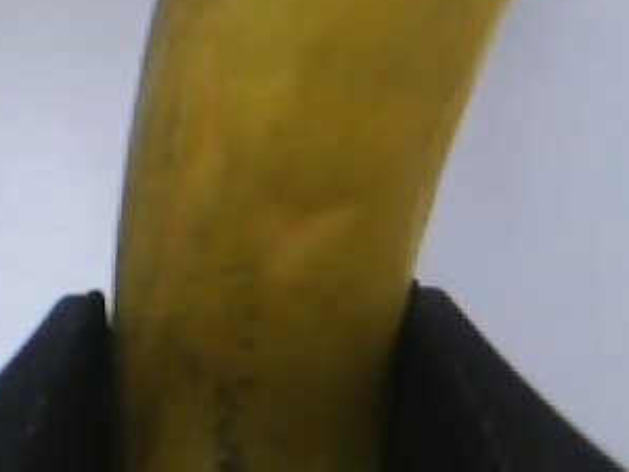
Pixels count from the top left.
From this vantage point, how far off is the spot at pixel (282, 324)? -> Roughly 10.3 cm
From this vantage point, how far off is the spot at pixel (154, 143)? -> Roughly 10.2 cm
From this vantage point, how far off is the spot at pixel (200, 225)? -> Roughly 10.1 cm
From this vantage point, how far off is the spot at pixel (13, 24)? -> Roughly 21.8 cm
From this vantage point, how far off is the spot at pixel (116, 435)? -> Roughly 11.3 cm
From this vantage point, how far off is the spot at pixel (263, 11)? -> Roughly 9.5 cm
